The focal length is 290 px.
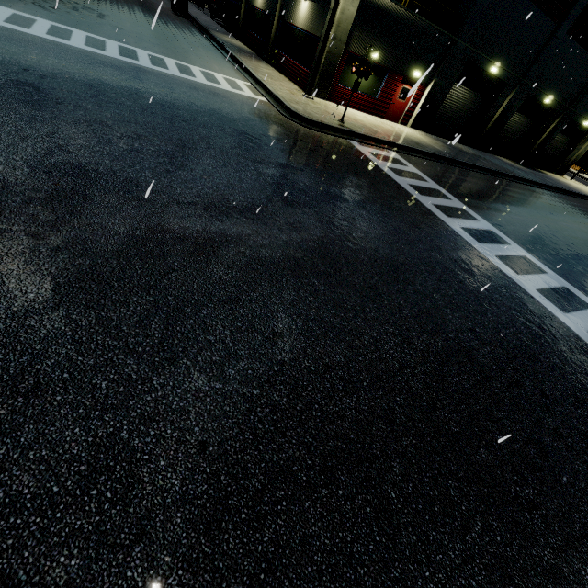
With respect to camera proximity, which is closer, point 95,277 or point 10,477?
point 10,477

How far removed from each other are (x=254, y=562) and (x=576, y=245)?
16838 mm

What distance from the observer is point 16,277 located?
10.5 ft

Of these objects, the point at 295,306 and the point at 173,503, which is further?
the point at 295,306

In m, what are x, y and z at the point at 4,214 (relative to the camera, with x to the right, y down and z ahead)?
(-3.73, -1.02, 3.78)

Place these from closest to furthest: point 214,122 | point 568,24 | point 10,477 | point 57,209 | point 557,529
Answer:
point 10,477, point 557,529, point 57,209, point 214,122, point 568,24

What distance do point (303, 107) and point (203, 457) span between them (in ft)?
48.6

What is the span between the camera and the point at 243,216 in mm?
5633

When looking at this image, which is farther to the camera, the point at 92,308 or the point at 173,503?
the point at 92,308

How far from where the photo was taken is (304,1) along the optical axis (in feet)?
55.8

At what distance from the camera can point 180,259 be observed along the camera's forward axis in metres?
4.23

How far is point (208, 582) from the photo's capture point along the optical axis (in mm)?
2045

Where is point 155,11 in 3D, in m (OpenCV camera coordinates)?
(-10.79, -22.04, 22.94)

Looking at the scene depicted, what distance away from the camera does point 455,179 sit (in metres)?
14.3

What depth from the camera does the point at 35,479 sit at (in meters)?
2.14

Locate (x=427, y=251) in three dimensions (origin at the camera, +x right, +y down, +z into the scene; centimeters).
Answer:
(329, -105, 724)

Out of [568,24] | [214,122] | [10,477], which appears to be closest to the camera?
[10,477]

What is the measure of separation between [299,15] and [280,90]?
7.04 m

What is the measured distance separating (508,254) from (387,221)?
4.34 m

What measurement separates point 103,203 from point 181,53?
1479 cm

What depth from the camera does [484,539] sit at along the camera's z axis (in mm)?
2844

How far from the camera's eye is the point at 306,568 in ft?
7.45

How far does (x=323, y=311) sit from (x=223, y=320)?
152 centimetres
